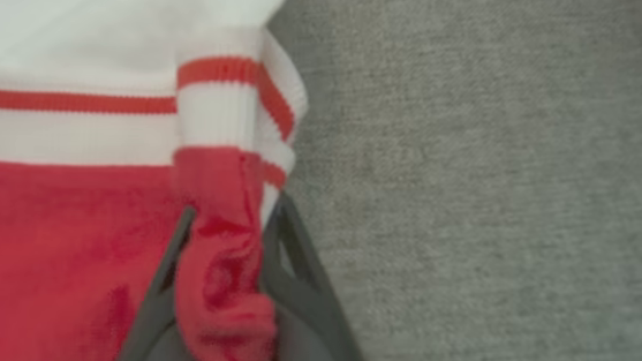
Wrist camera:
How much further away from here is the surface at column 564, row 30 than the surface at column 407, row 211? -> about 0.025 metres
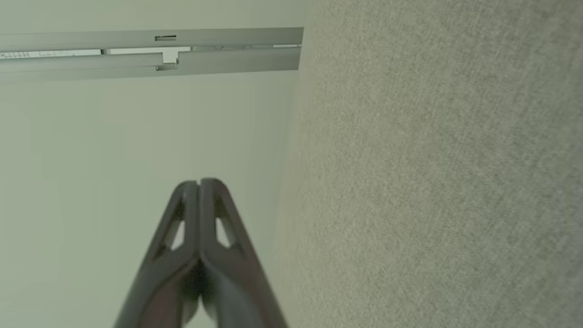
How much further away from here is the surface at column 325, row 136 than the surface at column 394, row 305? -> about 0.087 metres
